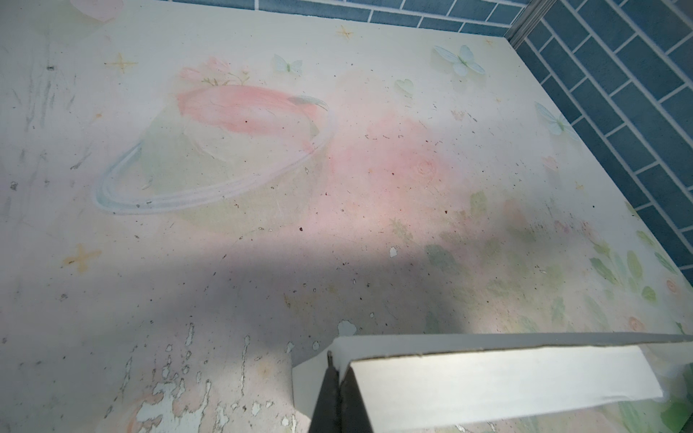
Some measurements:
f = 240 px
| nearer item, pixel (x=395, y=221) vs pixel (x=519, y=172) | pixel (x=395, y=221) |
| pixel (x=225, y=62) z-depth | 32.5 centimeters |
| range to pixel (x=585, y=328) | 32.3 centimeters |
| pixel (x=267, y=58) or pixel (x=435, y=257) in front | pixel (x=435, y=257) |
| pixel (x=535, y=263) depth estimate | 34.2 centimeters |
